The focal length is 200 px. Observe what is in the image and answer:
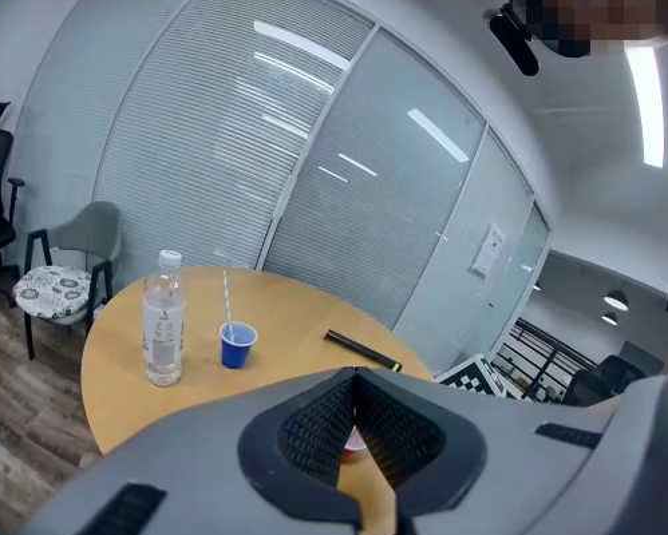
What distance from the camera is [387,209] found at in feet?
3.925

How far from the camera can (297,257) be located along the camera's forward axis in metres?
1.156

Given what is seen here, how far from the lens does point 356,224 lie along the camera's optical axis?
1.181 meters

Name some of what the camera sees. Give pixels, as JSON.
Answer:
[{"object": "padded visitor chair", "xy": [63, 274]}]

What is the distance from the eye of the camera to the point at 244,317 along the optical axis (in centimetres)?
57.1

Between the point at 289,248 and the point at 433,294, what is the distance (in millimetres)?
1179

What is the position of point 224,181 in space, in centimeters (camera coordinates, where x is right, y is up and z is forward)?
(-56.6, 43.7, 93.3)

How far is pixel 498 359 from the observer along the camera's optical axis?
2.408 meters

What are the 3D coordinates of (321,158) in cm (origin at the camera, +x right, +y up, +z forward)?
(-7.2, 58.7, 101.3)

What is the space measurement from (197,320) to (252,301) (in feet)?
0.736

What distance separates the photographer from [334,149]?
1010 mm

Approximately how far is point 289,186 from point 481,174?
1469 mm

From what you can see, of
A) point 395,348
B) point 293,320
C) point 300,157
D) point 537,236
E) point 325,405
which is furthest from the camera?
point 537,236

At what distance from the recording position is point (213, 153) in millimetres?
873

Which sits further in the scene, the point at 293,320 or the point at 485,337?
the point at 485,337

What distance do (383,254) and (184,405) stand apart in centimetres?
122.3

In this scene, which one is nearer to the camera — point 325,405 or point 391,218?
point 325,405

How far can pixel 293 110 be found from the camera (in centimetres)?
89.7
